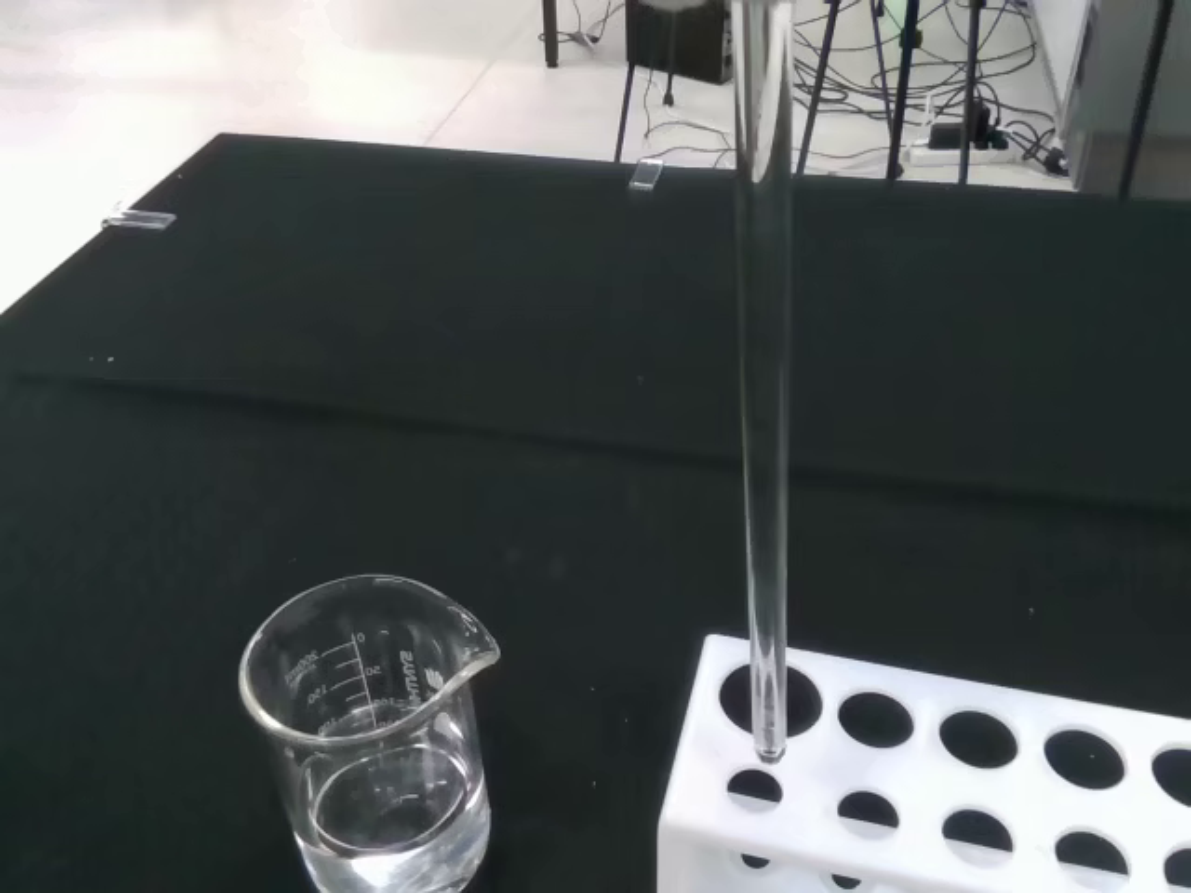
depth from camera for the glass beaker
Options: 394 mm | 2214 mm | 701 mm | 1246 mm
394 mm
